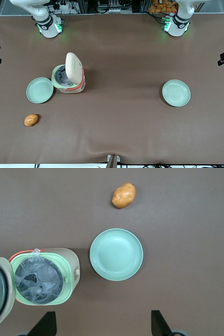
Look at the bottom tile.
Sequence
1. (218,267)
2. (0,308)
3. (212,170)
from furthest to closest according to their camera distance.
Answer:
(218,267) > (212,170) > (0,308)

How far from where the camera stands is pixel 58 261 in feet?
1.495

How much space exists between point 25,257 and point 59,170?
0.342m

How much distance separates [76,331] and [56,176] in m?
0.625

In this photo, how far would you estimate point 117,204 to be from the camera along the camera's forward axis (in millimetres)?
563

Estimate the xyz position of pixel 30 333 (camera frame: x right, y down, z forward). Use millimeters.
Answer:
(-54, 54, 106)

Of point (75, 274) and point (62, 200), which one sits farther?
point (62, 200)

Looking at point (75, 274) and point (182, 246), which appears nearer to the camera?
point (75, 274)

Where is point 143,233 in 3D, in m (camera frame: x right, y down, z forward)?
(0.120, -0.070, 0.609)

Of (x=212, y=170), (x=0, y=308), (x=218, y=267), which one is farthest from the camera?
(x=218, y=267)

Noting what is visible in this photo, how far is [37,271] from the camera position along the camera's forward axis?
17.82 inches

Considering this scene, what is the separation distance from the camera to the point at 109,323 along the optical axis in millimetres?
671

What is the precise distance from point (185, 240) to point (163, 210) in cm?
14.1

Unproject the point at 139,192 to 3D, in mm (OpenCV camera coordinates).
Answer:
(99, -219, 588)

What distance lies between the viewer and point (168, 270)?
0.628 metres

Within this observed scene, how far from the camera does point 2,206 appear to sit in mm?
612

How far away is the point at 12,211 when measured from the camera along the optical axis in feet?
2.013

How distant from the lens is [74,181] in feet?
1.936

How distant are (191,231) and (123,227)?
25.9 centimetres

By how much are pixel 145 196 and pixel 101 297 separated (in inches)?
16.76

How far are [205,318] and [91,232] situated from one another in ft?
1.916

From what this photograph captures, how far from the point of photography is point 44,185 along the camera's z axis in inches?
23.44
